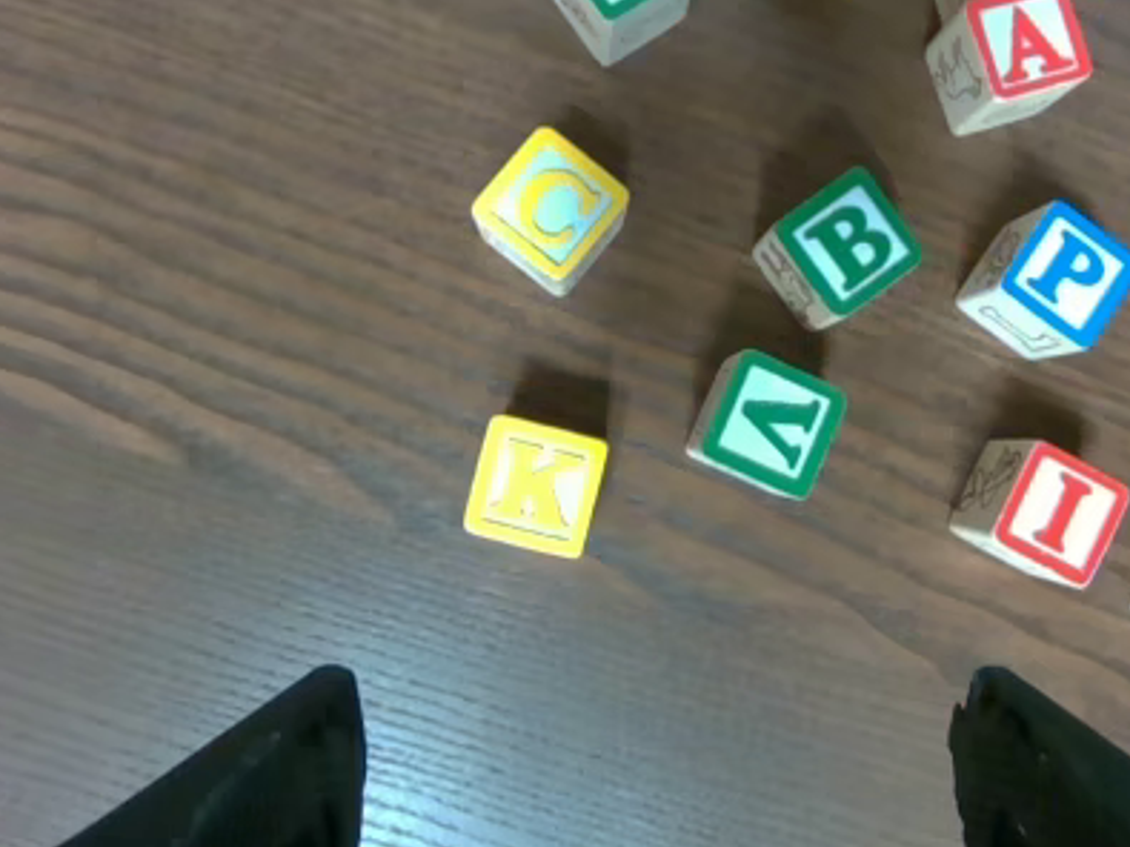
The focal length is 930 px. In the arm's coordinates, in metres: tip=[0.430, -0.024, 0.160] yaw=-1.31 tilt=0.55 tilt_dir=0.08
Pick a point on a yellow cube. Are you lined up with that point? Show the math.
Yellow cube: at (542, 464)
Going straight down, the gripper lands at: (585, 562)
Error right in the picture ≈ -0.012 m
Error up in the picture ≈ 0.027 m
Picture right, in the arm's axes = (cos(yaw), sin(yaw)) = (cos(-1.31), sin(-1.31)) = (0.258, -0.966)
Picture up, in the arm's axes = (-sin(yaw), cos(yaw)) = (0.966, 0.258)
Move = error right × picture right + error up × picture up = -0.012 × (0.258, -0.966) + 0.027 × (0.966, 0.258) = (0.023, 0.019) m
New position = tip + move = (0.430, -0.024) + (0.023, 0.019) = (0.453, -0.005) m
Distance to move = √(0.023² + 0.019²) = 0.030 m
Lined up (within 0.02 m)? 0.030 ≥ 0.02, so no
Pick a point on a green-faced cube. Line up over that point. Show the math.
Green-faced cube: at (770, 419)
Going straight down, the gripper lands at: (585, 562)
Error right in the picture ≈ 0.045 m
Error up in the picture ≈ 0.039 m
Picture right, in the arm's axes = (cos(yaw), sin(yaw)) = (cos(-1.31), sin(-1.31)) = (0.258, -0.966)
Picture up, in the arm's axes = (-sin(yaw), cos(yaw)) = (0.966, 0.258)
Move = error right × picture right + error up × picture up = 0.045 × (0.258, -0.966) + 0.039 × (0.966, 0.258) = (0.049, -0.033) m
New position = tip + move = (0.430, -0.024) + (0.049, -0.033) = (0.479, -0.057) m
Distance to move = √(0.049² + (-0.033)²) = 0.059 m
Lined up to begin with (within 0.02 m)? 0.059 ≥ 0.02, so no
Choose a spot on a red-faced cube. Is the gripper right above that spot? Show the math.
Red-faced cube: at (1037, 516)
Going straight down, the gripper lands at: (585, 562)
Error right in the picture ≈ 0.116 m
Error up in the picture ≈ 0.015 m
Picture right, in the arm's axes = (cos(yaw), sin(yaw)) = (cos(-1.31), sin(-1.31)) = (0.258, -0.966)
Picture up, in the arm's axes = (-sin(yaw), cos(yaw)) = (0.966, 0.258)
Move = error right × picture right + error up × picture up = 0.116 × (0.258, -0.966) + 0.015 × (0.966, 0.258) = (0.044, -0.108) m
New position = tip + move = (0.430, -0.024) + (0.044, -0.108) = (0.474, -0.132) m
Distance to move = √(0.044² + (-0.108)²) = 0.117 m
Lined up (within 0.02 m)? 0.117 ≥ 0.02, so no
